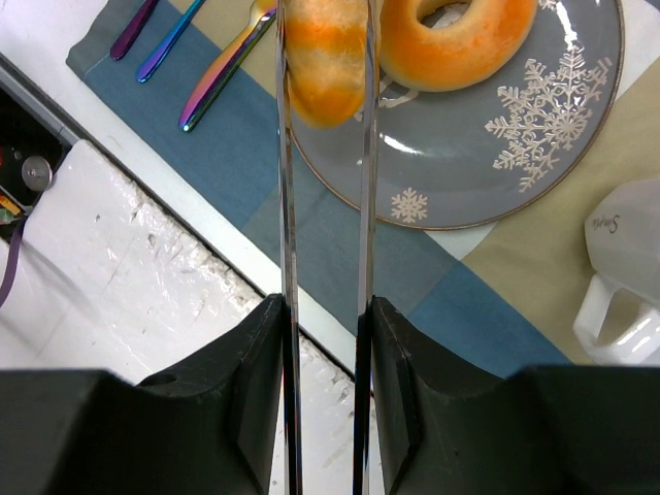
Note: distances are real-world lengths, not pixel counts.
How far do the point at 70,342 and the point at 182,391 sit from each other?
0.373 metres

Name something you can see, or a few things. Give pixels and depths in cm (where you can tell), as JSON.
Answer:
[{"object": "mug", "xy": [619, 268], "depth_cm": 21.4}, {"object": "grey snowflake plate", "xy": [557, 155], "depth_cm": 25.6}, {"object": "ring-topped bun", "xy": [454, 41]}, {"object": "ridged roll", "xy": [325, 62], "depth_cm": 18.2}]

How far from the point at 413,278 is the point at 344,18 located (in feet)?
0.593

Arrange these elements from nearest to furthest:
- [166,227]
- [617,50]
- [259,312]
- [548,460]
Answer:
[548,460]
[259,312]
[617,50]
[166,227]

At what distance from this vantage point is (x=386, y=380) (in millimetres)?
102

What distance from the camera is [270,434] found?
11.4cm

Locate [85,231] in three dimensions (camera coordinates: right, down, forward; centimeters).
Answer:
(-20.7, -1.2, 34.6)

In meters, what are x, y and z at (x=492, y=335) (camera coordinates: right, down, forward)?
(0.119, 0.064, 0.290)

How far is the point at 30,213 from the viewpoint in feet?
1.162

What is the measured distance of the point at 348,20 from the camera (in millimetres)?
175

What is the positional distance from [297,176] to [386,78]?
0.302 feet

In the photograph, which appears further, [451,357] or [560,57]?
[560,57]

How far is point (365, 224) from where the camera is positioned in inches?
11.26

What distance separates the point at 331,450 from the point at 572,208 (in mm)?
256

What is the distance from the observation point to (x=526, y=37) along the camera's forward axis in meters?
0.257

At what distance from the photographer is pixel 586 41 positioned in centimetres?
24.8

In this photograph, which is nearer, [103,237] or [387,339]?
[387,339]

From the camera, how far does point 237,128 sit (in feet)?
1.007
